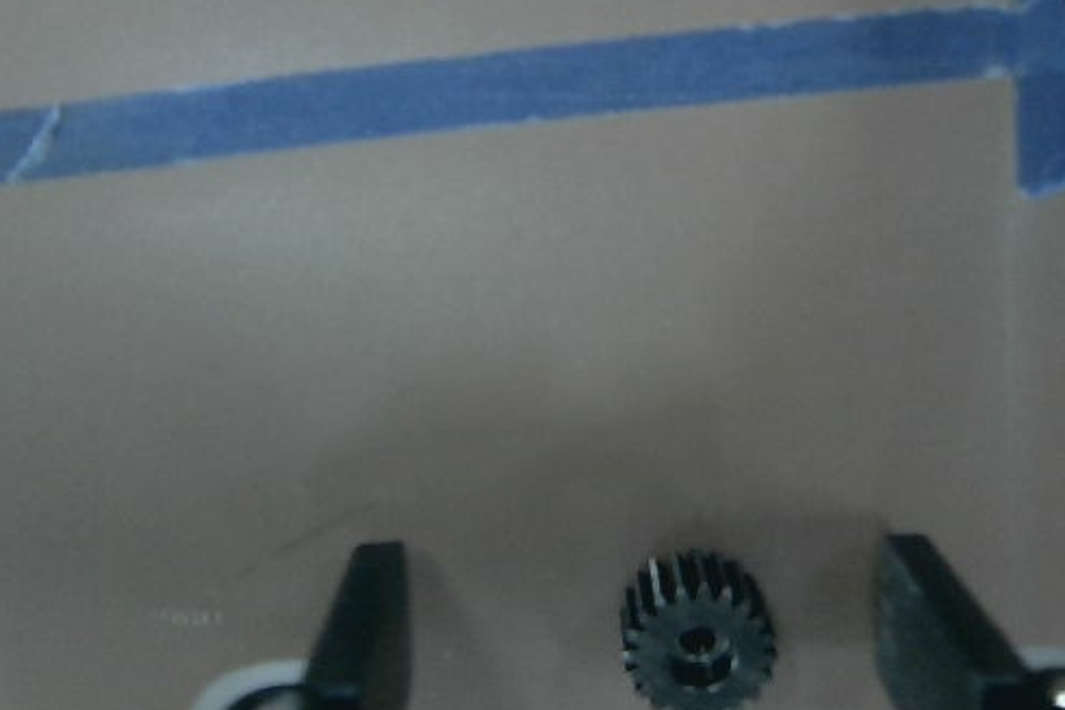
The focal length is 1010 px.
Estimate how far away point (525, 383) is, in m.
0.145
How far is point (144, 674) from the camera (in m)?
0.153
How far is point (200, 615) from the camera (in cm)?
15.1
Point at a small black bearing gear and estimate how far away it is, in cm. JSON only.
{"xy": [695, 619], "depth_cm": 14.2}
